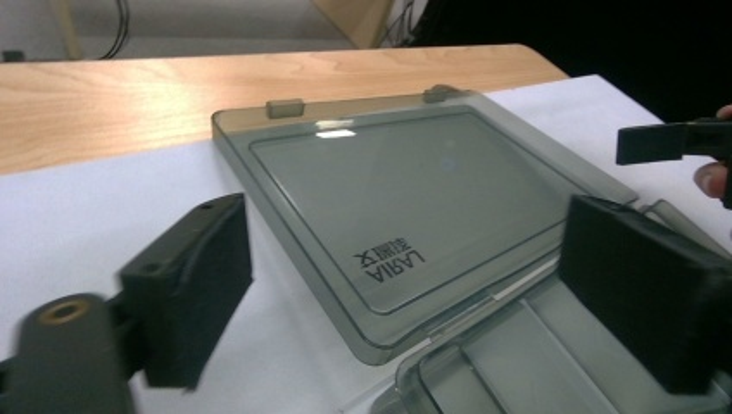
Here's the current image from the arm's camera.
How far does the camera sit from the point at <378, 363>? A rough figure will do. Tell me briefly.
The depth of the point at <378, 363> is 135mm.
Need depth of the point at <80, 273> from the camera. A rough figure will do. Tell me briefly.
The point at <80, 273> appears at a camera distance of 123mm.
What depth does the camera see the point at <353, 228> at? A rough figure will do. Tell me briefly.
Along the camera's viewing axis, the point at <353, 228> is 171mm out.
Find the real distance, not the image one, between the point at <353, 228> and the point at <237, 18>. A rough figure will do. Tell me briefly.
The point at <353, 228> and the point at <237, 18> are 1740mm apart.
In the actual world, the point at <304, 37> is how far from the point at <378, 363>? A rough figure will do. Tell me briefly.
As the crow flies, the point at <304, 37> to the point at <378, 363> is 1767mm.
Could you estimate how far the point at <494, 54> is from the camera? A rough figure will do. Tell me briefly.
The range from the camera to the point at <494, 54> is 438mm.
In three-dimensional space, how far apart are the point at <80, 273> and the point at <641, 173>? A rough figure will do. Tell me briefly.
The distance from the point at <80, 273> to the point at <641, 173> is 380mm.
